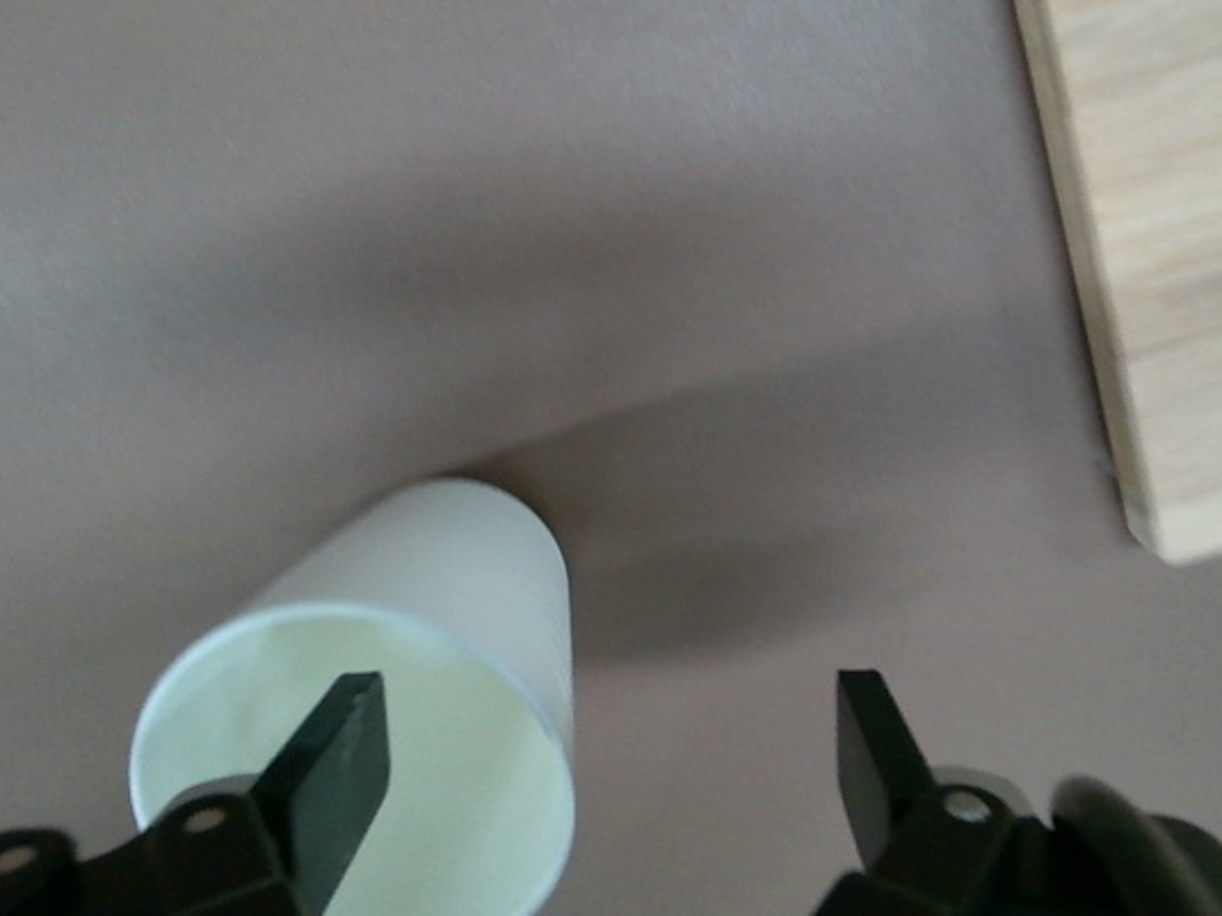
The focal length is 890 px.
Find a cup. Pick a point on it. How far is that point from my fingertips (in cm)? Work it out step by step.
Where the fingertips would meet: at (606, 693), depth ≈ 16.4 cm
Cup: at (439, 595), depth ≈ 15.4 cm
Forward = object depth - fingertip depth = 15.4 - 16.4 = -1.0 cm
Right of the fingertips ≈ -2.8 cm
Down from the fingertips ≈ -2.1 cm
Total distance = sqrt(forward^2 + right^2 + down^2) = sqrt((-1.0)^2 + (-2.8)^2 + (-2.1)^2) = 3.6 cm
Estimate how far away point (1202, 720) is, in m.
0.239
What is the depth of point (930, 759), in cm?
24.3
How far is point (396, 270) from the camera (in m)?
0.210
